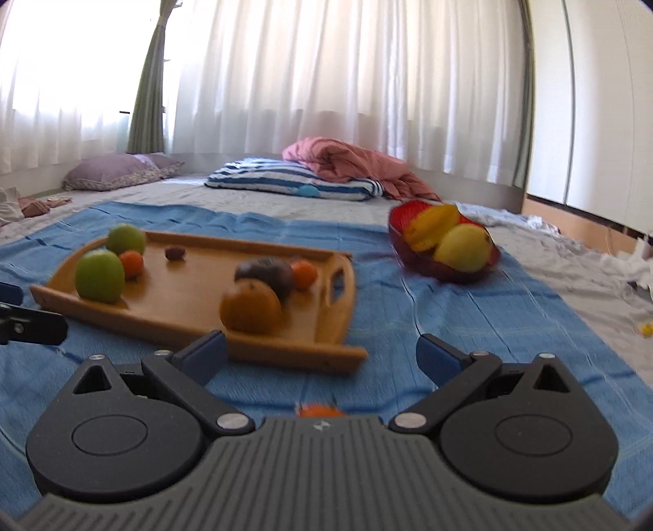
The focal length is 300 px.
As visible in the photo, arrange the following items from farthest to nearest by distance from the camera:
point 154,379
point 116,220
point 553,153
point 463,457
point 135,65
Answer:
point 135,65 → point 553,153 → point 116,220 → point 154,379 → point 463,457

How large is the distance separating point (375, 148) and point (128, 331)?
63.47 inches

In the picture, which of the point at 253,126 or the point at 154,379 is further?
the point at 253,126

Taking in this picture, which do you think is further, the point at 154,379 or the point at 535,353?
the point at 535,353

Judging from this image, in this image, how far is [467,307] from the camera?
36.1 centimetres

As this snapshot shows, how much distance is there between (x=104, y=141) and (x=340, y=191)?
4.334 feet

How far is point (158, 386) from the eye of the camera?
0.234ft

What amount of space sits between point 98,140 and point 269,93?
99.5 centimetres

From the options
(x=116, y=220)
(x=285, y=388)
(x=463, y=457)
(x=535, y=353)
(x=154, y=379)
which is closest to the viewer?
(x=463, y=457)

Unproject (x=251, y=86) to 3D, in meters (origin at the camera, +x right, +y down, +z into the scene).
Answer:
(-0.412, -0.986, 1.502)

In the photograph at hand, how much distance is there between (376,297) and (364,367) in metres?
0.131

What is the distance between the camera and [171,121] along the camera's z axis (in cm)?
156.7

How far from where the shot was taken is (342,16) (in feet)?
4.397

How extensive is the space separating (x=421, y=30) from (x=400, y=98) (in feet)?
1.600

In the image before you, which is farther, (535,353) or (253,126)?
(253,126)

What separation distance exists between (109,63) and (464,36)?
80.25 inches

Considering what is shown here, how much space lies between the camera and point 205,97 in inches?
60.49

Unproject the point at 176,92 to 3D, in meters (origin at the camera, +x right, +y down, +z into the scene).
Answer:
(-0.907, -1.027, 1.503)

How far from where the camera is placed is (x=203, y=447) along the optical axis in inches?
1.92

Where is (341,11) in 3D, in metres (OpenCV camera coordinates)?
(0.100, -1.440, 1.327)

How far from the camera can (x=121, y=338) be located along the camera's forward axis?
0.230 metres

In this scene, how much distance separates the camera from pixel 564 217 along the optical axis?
3.417ft

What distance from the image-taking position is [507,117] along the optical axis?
1.435 metres
